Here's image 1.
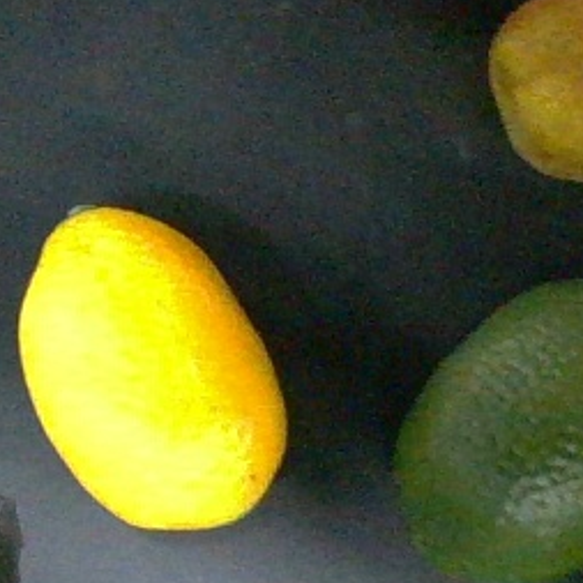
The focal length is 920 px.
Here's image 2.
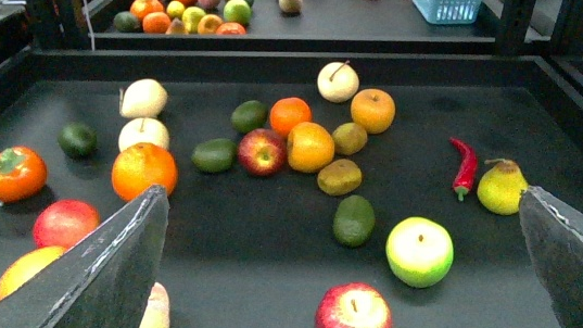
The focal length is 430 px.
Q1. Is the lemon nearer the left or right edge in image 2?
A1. right

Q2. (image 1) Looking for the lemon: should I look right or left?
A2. left

